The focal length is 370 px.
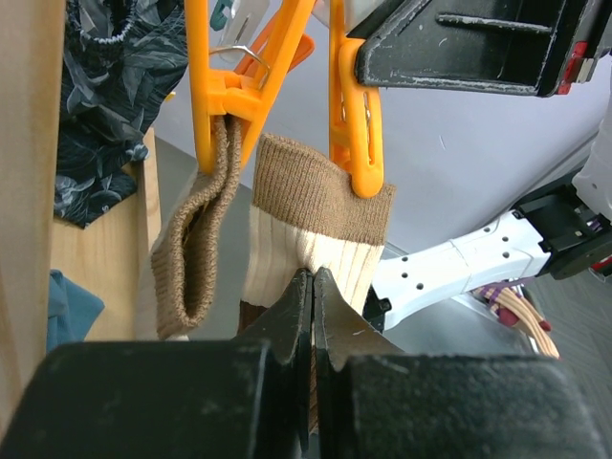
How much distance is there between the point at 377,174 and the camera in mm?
147

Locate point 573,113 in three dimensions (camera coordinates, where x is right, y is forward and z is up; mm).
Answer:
(394, 554, 175)

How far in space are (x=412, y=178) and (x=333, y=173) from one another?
550 mm

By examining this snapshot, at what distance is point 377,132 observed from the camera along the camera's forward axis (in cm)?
14.2

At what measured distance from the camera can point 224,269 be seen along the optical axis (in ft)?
1.690

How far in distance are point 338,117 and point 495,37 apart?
7.1 cm

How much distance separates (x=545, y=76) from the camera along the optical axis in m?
0.147

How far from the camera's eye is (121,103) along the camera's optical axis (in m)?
0.401

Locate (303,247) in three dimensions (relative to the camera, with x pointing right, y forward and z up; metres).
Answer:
(-0.003, 0.138, -0.006)

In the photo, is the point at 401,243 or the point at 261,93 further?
the point at 401,243

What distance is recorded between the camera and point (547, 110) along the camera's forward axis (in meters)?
0.556

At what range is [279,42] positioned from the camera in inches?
4.02

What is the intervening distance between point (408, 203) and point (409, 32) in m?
0.584

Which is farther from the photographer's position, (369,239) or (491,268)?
(491,268)

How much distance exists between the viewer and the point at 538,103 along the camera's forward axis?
0.551m

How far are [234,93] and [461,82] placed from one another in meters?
0.095

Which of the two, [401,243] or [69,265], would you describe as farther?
[401,243]
